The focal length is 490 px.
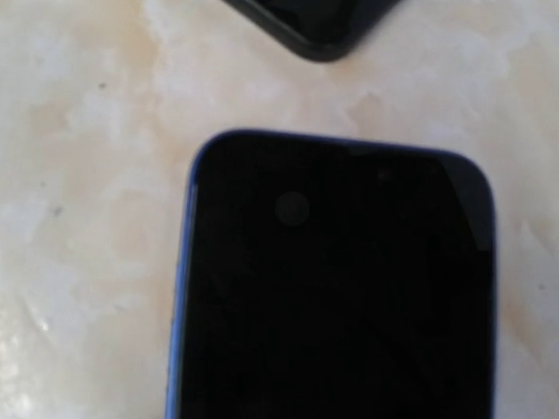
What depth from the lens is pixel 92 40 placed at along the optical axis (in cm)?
12.0

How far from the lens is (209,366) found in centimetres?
9.6

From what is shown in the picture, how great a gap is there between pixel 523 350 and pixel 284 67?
0.095 meters

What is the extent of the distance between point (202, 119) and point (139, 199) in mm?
25

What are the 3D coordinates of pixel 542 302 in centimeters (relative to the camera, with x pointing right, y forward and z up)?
(6.9, 11.7, -2.4)

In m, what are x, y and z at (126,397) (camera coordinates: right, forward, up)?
(-0.033, 0.100, -0.041)

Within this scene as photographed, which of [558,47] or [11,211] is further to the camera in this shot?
[558,47]

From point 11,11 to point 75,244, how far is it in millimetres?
70

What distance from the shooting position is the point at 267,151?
0.356 ft

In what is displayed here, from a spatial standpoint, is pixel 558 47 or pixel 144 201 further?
pixel 558 47

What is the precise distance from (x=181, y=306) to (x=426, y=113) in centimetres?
8.0

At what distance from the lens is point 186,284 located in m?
0.100

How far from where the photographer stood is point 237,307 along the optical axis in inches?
3.92

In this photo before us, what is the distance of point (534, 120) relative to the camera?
0.131m

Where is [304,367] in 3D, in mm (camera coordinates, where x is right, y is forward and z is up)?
(5, 98, -33)

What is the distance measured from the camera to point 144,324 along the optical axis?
0.105 meters

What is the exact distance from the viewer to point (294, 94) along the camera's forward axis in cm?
12.3

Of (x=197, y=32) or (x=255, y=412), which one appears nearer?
(x=255, y=412)

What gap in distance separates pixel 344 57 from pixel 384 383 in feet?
0.272

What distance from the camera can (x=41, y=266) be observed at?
10.5cm

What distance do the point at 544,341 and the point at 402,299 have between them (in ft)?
0.148
